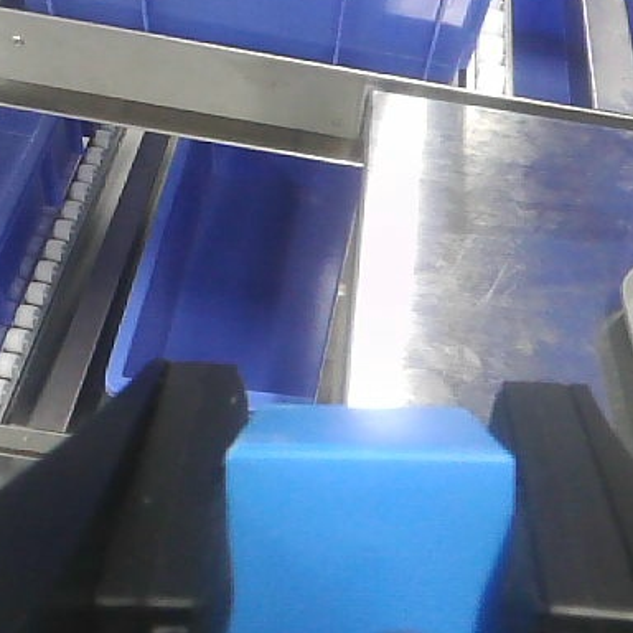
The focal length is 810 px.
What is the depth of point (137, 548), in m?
0.08
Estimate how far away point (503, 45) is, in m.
0.66
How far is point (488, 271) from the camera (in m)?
0.44
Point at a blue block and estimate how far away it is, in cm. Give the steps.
Position in the image: (371, 515)
Endpoints: (231, 545), (501, 551)
Size in pixels = sqrt((501 - 231)**2 + (551 - 545)**2) = 270 px
Real size ~ 3.1 cm
Depth = focal length * real size / size in pixels = 810 * 3.1 / 270 = 9.3 cm
